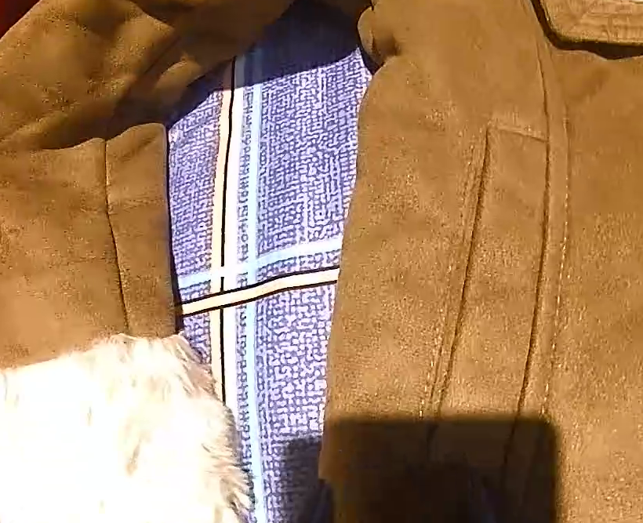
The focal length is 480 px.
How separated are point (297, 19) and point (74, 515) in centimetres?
27.2

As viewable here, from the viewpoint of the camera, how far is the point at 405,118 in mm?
171

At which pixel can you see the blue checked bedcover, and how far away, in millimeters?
[281,166], 228 millimeters

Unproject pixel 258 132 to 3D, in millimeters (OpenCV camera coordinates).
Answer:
(-33, -67, 240)

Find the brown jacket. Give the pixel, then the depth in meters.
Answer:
(641,274), 0.128 meters

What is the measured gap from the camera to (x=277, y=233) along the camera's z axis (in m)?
0.215

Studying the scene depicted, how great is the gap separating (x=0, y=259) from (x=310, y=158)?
0.152 metres

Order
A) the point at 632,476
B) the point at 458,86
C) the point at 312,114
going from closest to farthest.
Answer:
the point at 632,476
the point at 458,86
the point at 312,114

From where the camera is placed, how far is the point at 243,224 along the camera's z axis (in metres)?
0.223

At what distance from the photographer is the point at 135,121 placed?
258 millimetres

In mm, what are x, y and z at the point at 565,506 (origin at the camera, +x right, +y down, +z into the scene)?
(67, 66, 108)

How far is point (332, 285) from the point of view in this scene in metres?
0.199

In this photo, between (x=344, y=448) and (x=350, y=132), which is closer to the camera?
(x=344, y=448)

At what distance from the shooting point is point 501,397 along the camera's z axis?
12.6cm

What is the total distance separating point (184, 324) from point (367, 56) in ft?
0.524

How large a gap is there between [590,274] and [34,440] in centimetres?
22.0

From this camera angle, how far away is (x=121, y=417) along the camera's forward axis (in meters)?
0.171

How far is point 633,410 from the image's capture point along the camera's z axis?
0.371ft

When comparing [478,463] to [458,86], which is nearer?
[478,463]
